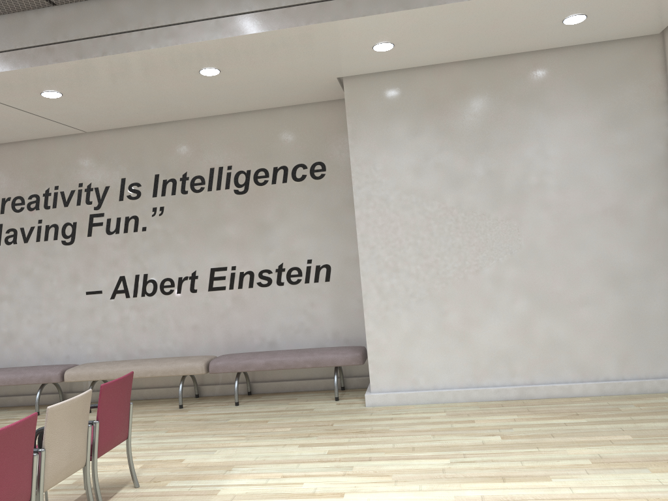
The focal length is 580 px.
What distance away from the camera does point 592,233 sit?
5807mm

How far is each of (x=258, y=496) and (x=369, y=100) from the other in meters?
4.03

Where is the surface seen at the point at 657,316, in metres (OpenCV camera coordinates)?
(3.20, 0.64, 5.72)

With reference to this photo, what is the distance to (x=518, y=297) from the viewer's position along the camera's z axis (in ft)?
19.4

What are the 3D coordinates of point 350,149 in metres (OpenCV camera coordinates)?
(0.18, -1.09, 6.18)

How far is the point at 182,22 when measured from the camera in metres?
4.85

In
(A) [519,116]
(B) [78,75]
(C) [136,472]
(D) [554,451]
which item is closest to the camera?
(D) [554,451]

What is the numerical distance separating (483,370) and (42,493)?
13.7 ft

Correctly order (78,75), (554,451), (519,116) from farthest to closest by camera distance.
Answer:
(519,116) → (78,75) → (554,451)

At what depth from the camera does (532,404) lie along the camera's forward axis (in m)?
5.66

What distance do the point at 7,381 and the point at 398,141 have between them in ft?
18.2

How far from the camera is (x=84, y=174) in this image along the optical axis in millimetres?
7577

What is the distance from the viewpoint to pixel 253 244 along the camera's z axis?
7.23m

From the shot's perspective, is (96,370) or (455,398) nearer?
(455,398)

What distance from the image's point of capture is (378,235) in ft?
20.1

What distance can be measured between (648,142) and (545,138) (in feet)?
3.21

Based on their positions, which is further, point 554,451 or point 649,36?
point 649,36

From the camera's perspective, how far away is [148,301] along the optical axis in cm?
745

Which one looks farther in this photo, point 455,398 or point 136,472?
point 455,398

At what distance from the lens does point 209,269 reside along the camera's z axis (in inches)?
288

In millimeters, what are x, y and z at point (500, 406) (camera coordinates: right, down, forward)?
(1633, 1531, 5689)

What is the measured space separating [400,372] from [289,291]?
1814 millimetres

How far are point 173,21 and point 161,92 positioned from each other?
1.38 meters
